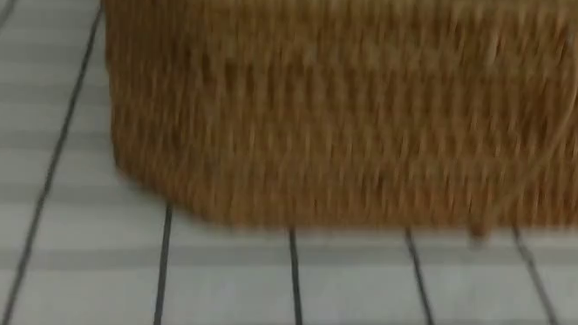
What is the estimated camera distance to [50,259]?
337 millimetres

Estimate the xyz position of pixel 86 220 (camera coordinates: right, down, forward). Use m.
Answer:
(-0.088, 0.026, 0.361)

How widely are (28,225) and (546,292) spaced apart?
0.227 m

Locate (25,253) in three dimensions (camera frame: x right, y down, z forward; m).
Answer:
(-0.107, 0.037, 0.339)

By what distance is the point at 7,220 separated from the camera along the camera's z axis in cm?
35.8

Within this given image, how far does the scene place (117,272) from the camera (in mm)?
334

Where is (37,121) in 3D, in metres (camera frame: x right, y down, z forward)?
(-0.128, -0.021, 0.425)

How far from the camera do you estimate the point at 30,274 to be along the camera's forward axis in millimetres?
329

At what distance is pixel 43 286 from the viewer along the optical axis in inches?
12.77

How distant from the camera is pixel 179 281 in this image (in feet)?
1.083

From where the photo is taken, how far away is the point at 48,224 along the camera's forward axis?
1.170 feet

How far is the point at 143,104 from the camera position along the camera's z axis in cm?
32.3

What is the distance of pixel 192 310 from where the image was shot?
318 millimetres
